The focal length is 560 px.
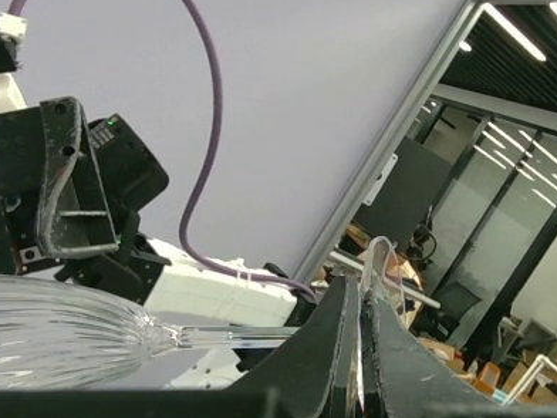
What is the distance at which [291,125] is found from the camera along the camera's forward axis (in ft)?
2.829

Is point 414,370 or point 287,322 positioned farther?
point 287,322

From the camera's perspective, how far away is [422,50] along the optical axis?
2.876ft

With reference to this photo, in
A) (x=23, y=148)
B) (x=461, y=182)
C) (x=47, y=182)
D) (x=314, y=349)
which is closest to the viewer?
(x=314, y=349)

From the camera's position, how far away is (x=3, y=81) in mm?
390

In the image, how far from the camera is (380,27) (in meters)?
0.842

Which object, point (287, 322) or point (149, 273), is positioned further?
point (287, 322)

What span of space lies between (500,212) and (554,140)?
0.790 meters

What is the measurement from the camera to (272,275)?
62.5 cm

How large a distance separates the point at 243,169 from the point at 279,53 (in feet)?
0.596

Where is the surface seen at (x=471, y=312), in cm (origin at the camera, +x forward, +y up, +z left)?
(472.0, -91.2, -170.0)

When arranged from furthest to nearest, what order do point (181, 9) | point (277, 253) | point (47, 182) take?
point (277, 253) → point (181, 9) → point (47, 182)

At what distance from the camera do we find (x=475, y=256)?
4.861m

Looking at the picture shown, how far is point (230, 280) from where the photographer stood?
569 mm

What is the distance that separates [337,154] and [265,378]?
835 mm

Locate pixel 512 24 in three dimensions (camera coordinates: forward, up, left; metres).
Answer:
(3.711, 1.289, -1.627)

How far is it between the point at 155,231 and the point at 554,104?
4.574 metres

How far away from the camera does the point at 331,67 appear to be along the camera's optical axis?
2.775ft

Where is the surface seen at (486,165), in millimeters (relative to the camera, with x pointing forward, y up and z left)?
(5043, 411, -1961)

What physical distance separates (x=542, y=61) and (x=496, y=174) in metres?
1.246

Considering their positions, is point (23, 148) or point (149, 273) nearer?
point (23, 148)

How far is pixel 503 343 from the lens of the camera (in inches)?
173.05

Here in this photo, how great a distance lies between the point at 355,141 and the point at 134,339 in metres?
0.602
